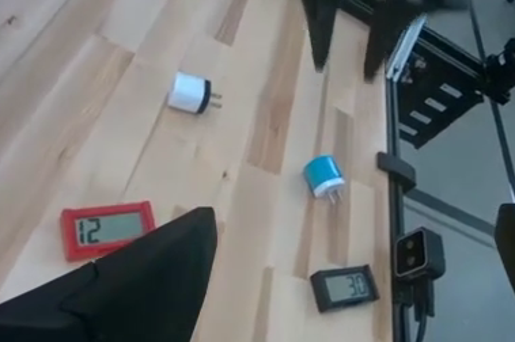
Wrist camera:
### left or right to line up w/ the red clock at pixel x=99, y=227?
left

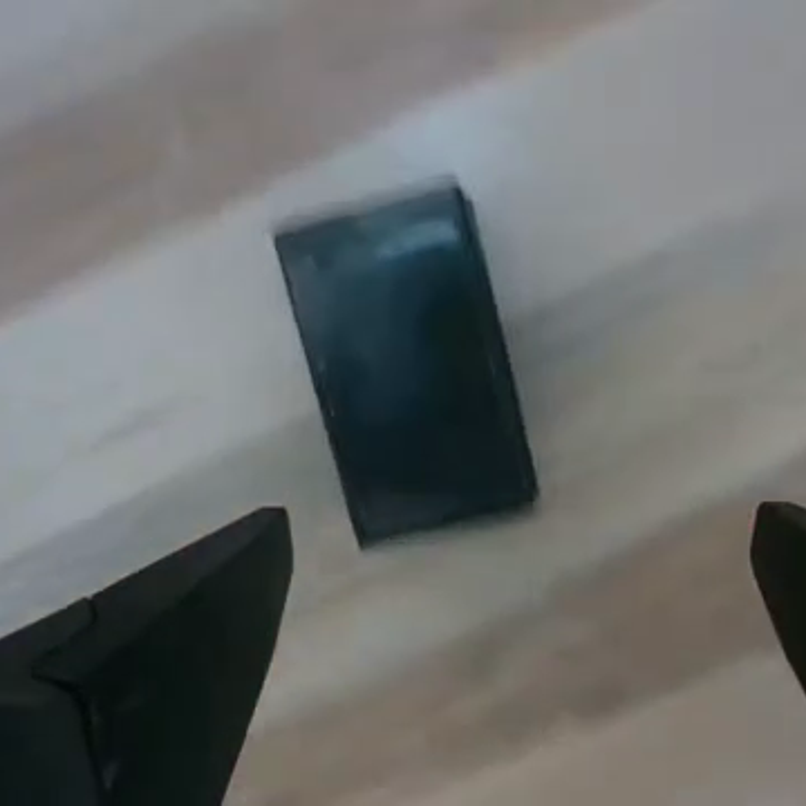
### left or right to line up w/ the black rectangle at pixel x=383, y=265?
left

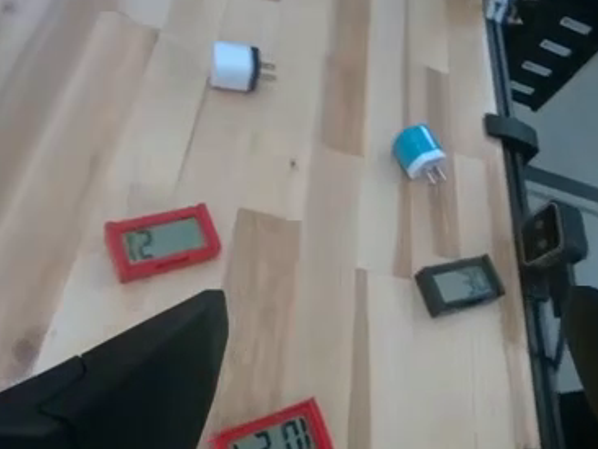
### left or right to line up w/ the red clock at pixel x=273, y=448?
left

